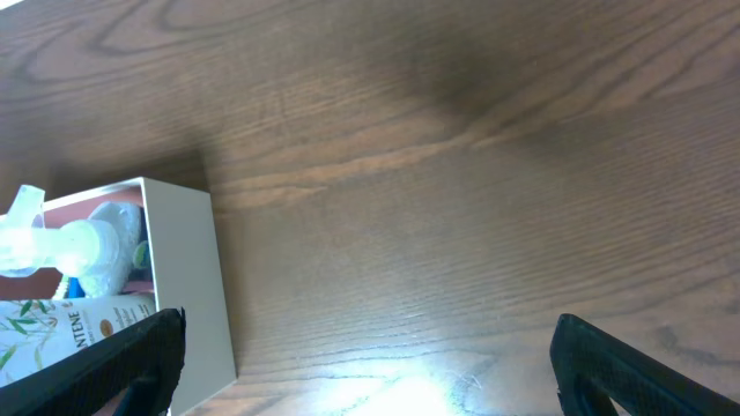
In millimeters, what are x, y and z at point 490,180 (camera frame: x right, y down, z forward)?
(109, -23, 330)

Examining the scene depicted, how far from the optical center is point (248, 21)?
40.0 centimetres

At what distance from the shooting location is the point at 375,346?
0.34 m

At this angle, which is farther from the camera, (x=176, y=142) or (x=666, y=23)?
(x=176, y=142)

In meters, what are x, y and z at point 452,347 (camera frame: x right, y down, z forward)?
(0.074, 0.121, 0.321)

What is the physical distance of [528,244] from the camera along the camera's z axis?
1.041 ft

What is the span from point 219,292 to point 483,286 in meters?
0.24

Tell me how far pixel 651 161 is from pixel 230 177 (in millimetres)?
382

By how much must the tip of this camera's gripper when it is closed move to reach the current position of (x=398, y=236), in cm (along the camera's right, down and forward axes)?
(2.9, -0.8, 24.7)

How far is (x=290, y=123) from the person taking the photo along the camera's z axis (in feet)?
1.24

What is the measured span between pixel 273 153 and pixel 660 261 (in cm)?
35.1

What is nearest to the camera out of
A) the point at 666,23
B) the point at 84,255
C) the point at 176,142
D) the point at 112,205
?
the point at 84,255

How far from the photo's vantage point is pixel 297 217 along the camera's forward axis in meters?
0.36

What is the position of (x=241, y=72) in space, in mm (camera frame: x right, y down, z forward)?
(-133, -142, 395)

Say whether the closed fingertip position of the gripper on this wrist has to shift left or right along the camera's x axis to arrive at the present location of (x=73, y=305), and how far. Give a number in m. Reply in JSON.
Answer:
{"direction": "left", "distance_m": 0.184}

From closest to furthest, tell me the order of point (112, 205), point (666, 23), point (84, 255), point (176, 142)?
point (84, 255) < point (112, 205) < point (666, 23) < point (176, 142)

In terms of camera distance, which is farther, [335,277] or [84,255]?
[335,277]

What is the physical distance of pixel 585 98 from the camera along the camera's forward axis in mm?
321

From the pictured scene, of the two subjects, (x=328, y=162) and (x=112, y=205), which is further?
(x=328, y=162)

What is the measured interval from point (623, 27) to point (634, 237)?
0.18 metres

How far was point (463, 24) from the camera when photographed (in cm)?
35.1

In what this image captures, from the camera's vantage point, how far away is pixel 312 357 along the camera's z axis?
1.135ft

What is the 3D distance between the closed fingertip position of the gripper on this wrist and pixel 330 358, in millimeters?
271

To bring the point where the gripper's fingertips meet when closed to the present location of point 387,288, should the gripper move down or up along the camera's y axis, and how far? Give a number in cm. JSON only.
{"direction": "down", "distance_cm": 3.9}

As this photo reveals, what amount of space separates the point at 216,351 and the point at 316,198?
0.16m

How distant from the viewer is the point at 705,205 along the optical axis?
293mm

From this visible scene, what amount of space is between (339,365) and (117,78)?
0.40 meters
